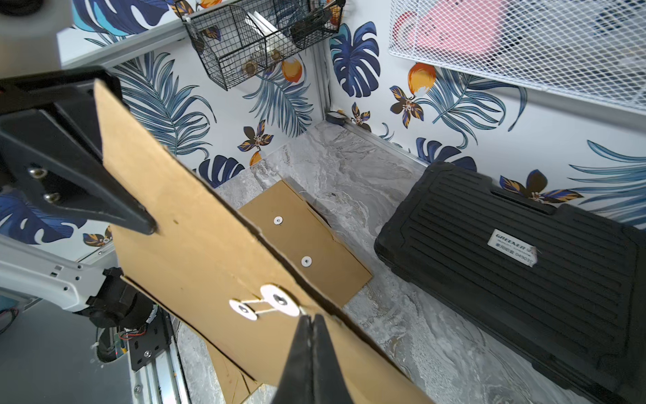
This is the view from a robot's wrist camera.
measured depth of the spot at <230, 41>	58.1 cm.
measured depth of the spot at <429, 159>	69.4 cm.
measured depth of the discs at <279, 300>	12.5 cm.
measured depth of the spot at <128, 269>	22.9 cm.
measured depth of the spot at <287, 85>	77.7 cm.
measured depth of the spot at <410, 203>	50.5 cm.
